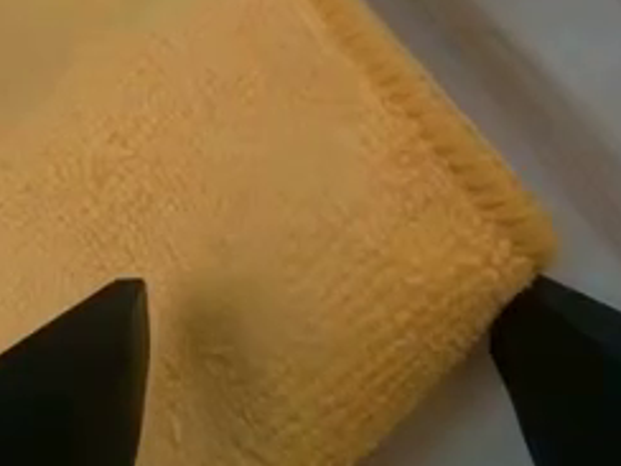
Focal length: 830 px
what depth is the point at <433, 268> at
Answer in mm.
116 mm

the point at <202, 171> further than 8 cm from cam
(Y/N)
Y

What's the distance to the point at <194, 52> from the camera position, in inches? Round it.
5 in

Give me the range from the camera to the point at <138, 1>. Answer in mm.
147 mm

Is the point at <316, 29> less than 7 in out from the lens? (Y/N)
Y

